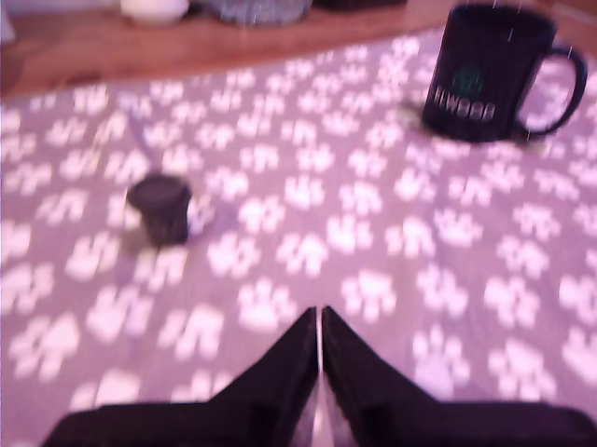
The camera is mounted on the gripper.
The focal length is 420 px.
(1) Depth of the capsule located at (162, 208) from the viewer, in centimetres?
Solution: 23.2
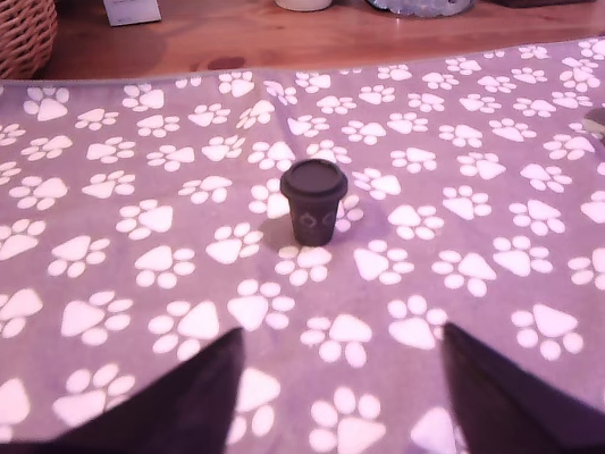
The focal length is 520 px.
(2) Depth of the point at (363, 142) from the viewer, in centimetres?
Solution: 36.9
